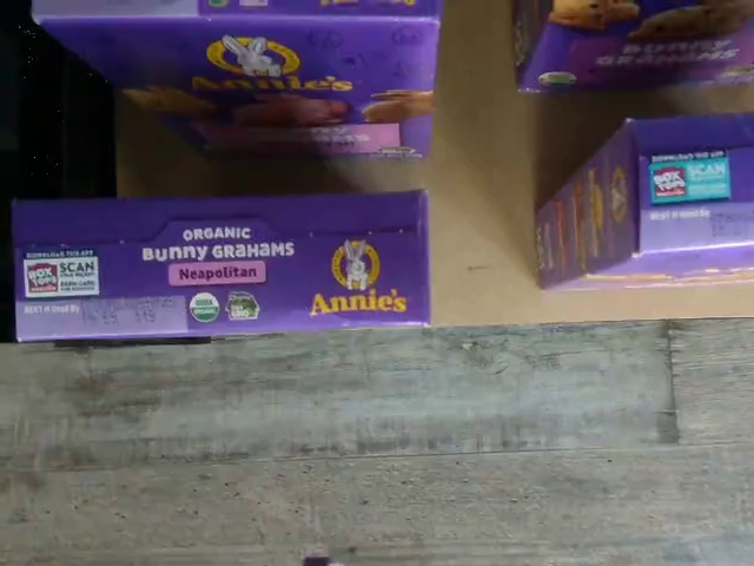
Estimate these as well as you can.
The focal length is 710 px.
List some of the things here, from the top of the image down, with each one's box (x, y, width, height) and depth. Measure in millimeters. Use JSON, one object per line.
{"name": "purple cracker box", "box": [34, 0, 408, 158], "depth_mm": 285}
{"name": "purple cracker box", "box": [515, 0, 239, 91], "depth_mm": 357}
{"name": "brown cardboard sheet", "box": [119, 0, 635, 325], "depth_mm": 430}
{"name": "purple cracker box", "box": [536, 113, 218, 177], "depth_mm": 226}
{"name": "purple cracker box", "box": [13, 191, 417, 151], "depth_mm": 233}

